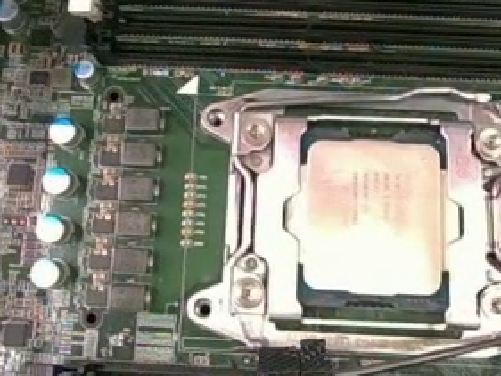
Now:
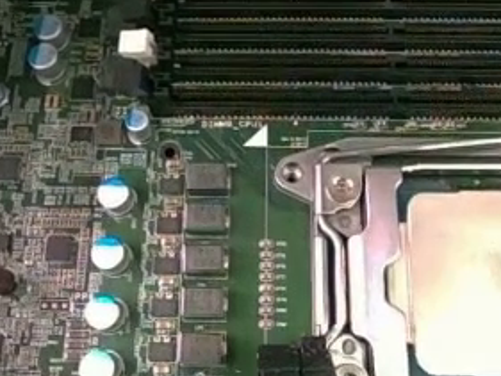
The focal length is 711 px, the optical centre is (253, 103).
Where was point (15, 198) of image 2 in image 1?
out of view
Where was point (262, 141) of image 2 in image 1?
[193, 89]
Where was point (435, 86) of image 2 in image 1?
[347, 46]
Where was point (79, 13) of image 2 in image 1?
out of view
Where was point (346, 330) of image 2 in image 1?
[250, 250]
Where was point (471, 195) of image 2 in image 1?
[364, 142]
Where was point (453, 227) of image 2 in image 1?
[346, 168]
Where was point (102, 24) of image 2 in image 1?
out of view
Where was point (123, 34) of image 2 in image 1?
out of view
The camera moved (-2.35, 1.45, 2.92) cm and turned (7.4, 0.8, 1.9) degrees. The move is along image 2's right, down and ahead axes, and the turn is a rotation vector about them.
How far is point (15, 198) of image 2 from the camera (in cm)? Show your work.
Same point in image 1: out of view, so can't triangulate
Depth ≈ 18.3 cm
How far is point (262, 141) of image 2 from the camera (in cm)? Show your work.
Same point in image 1: (193, 89)
Lens distortion: small
Corrected for the turn = (193, 89) rotated by (-7.4, -0.8, -1.9) degrees = (184, 183)
Shift in x = 184 − 262 = -78 px
Pixels from centre = 184 − 253 = -69 px
Depth = (focal length × move right − pixels from centre × move ahead) ÷ shift = (711 × (-2.35) − (-69) × 2.92) ÷ (-78) = (-1670.85 − (-201.48)) ÷ (-78) = -1469.37 ÷ (-78) = 18.8 cm
